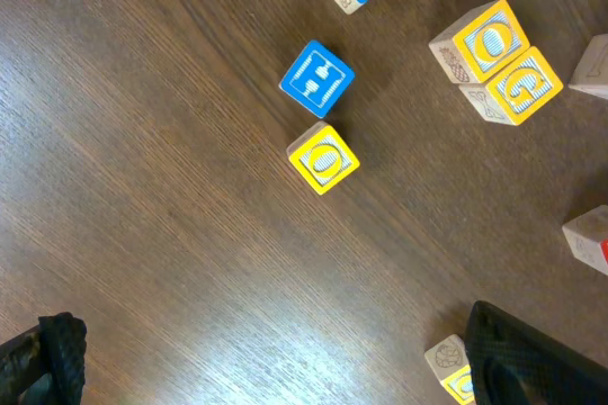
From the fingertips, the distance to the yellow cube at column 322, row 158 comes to 13 cm.
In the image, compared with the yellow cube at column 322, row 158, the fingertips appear lower.
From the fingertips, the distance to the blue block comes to 15 cm.
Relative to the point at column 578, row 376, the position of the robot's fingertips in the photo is higher.
